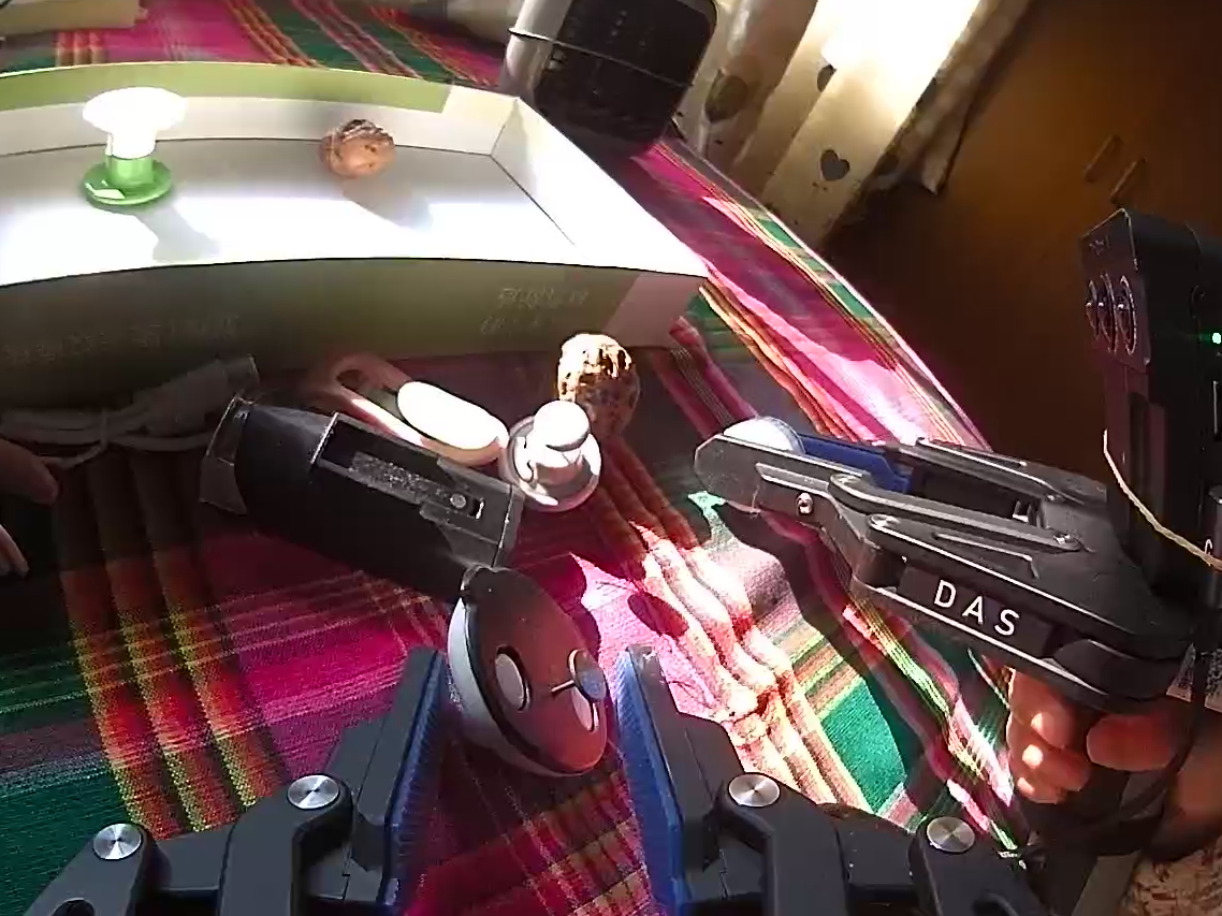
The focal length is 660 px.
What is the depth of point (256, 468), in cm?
12.3
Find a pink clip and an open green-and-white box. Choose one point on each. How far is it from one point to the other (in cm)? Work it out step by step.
Pink clip: pixel (424, 411), depth ≈ 14.5 cm
Open green-and-white box: pixel (274, 304), depth ≈ 14.0 cm
Offset across the image ≈ 4.3 cm
Depth offset = 14.5 − 14.0 = 0.5 cm
Straight-line distance = √(offset across the image² + depth offset²) = √(4.3² + 0.5²) = 4.3 cm
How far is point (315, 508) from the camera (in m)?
0.13
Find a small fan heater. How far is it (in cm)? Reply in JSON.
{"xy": [612, 46], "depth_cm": 31.7}
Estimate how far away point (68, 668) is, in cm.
9.8
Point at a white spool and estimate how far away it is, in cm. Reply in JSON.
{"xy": [555, 454], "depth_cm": 15.9}
